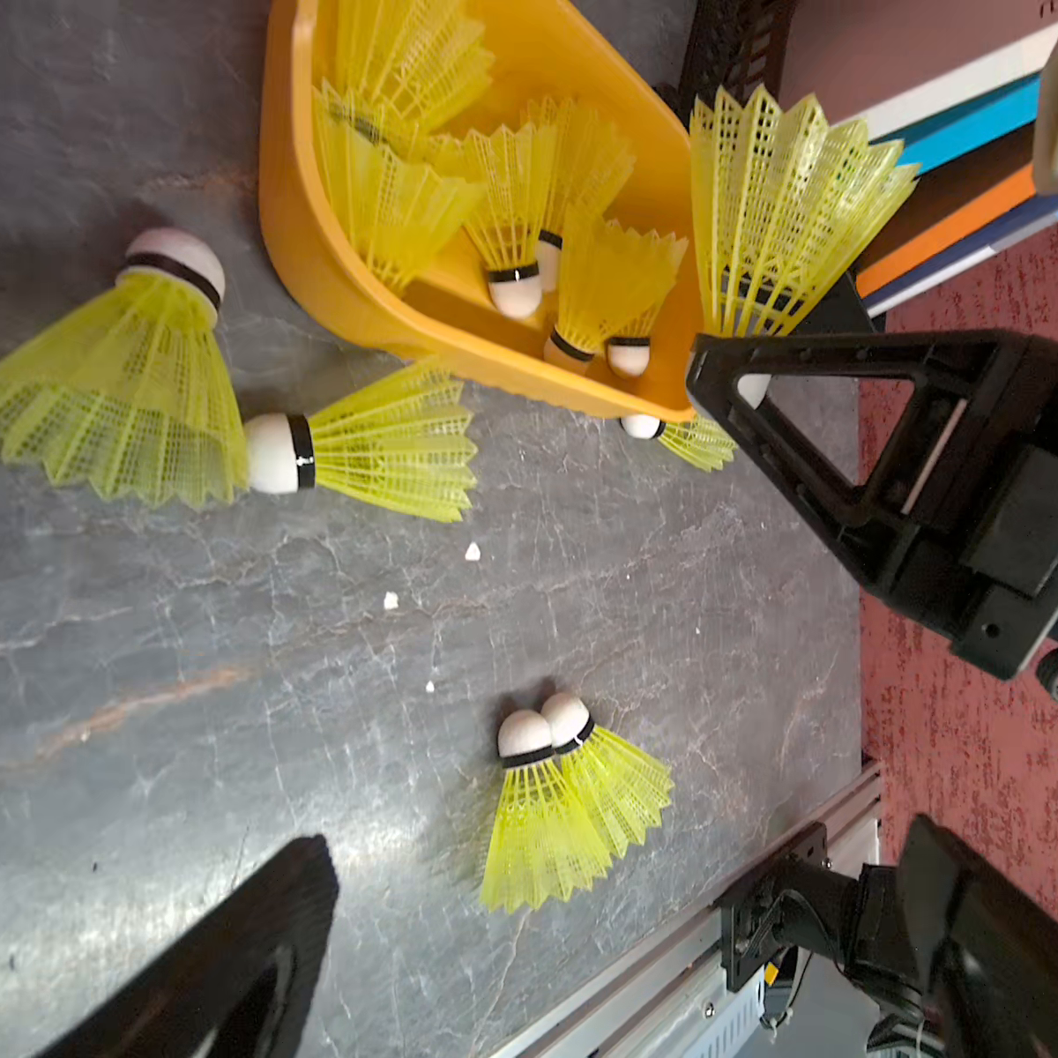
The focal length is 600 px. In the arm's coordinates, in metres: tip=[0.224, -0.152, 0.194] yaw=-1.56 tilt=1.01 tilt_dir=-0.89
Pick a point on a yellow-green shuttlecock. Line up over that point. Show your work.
Yellow-green shuttlecock: at (623, 784)
Spot straight below the gripper: (213, 705)
Gap right in the picture ≈ 0.179 m
Gap up in the picture ≈ -0.061 m
Picture right, in the arm's axes = (cos(yaw), sin(yaw)) = (cos(-1.56), sin(-1.56)) = (0.011, -1.000)
Picture up, in the arm's axes = (-sin(yaw), cos(yaw)) = (1.000, 0.011)
Move = gap right * picture right + gap up * picture up = 0.179 * (0.011, -1.000) + (-0.061) * (1.000, 0.011) = (-0.059, -0.180) m
Goal = tip + move = (0.224, -0.152) + (-0.059, -0.180) = (0.165, -0.332) m
Distance to move = sqrt((-0.059)^2 + (-0.180)^2) = 0.189 m
Lined up before moving (within 0.02 m)? 0.189 >= 0.02, so no
